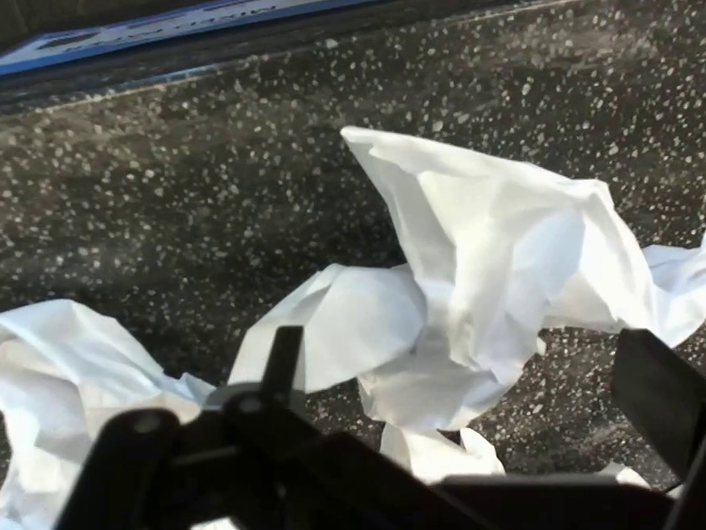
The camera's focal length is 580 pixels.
### how much behind the spot at (276, 372) is the tissue at (500, 271)
[A] 3 cm
[B] 7 cm
[A]

### Based on this photo, what's the distance between the tissue at (500, 271) and the spot at (152, 85)?
[A] 64 cm
[B] 36 cm
[C] 20 cm
[D] 11 cm
[D]

### For this image, determine the depth of the spot at (310, 120).
[A] 72 cm
[B] 29 cm
[C] 46 cm
[D] 18 cm
[D]

### depth from camera for the spot at (152, 85)
[A] 17 cm
[B] 5 cm
[C] 31 cm
[D] 9 cm
[A]

### Which object lies further away from the lens, the spot at (297, 107) or the spot at (684, 159)?
[A] the spot at (684, 159)
[B] the spot at (297, 107)
[A]

### the spot at (657, 150) further from lens than the spot at (8, 110)
[A] No
[B] Yes
[B]

### Taking depth into account, what's the distance between the spot at (276, 372) and the spot at (297, 107)?
[A] 5 cm
[B] 2 cm
[C] 17 cm
[D] 9 cm
[D]

